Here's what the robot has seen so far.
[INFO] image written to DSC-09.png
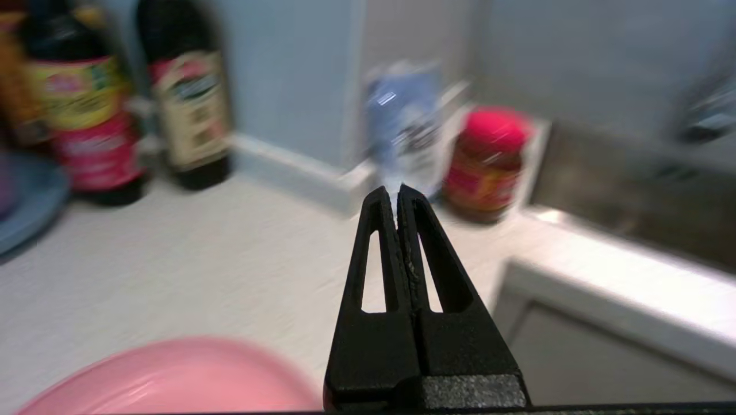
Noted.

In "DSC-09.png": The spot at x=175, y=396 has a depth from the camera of twenty-five centimetres.
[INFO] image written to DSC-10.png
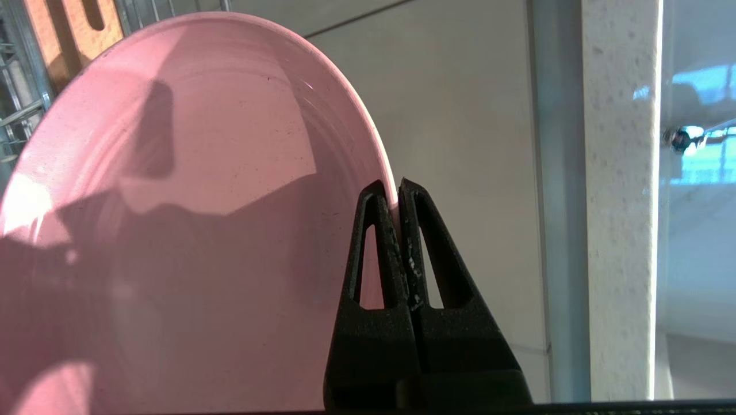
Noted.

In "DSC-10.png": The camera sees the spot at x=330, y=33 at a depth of thirty-five centimetres.
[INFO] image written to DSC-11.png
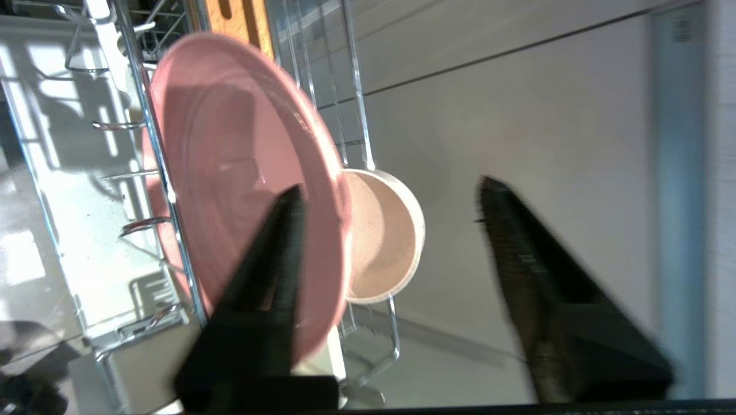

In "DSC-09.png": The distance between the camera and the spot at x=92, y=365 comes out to twenty-five centimetres.
